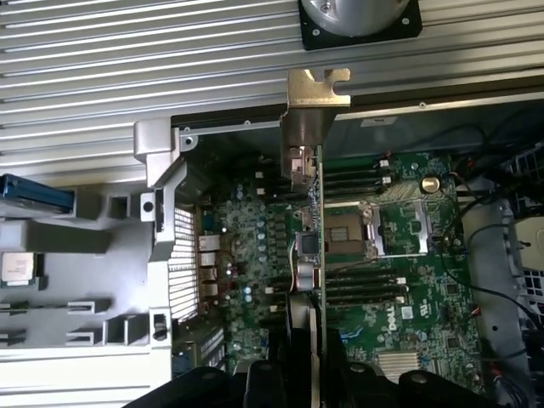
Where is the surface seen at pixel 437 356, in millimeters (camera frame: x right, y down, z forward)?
(185, 165, 369)

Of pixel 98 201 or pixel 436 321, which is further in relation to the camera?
pixel 98 201

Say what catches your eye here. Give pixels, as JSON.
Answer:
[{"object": "silver bracket", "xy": [308, 127]}]

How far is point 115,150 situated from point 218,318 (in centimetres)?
26.8

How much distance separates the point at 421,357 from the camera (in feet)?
1.21

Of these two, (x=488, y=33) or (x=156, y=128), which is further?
(x=488, y=33)

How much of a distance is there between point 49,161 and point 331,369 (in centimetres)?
50.8

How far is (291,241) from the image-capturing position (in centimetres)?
40.1

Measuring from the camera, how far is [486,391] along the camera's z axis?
36.1 cm

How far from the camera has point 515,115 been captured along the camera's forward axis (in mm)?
288

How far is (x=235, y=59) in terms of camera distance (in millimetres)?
467

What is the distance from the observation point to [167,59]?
1.561 feet

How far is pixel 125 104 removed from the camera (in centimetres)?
46.9

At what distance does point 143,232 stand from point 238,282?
14.4 cm

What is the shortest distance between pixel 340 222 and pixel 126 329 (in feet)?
0.91

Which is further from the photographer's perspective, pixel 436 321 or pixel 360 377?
pixel 436 321

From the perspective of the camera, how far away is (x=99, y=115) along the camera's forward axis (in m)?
0.47

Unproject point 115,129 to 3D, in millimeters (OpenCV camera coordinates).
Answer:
(-219, -110, 466)
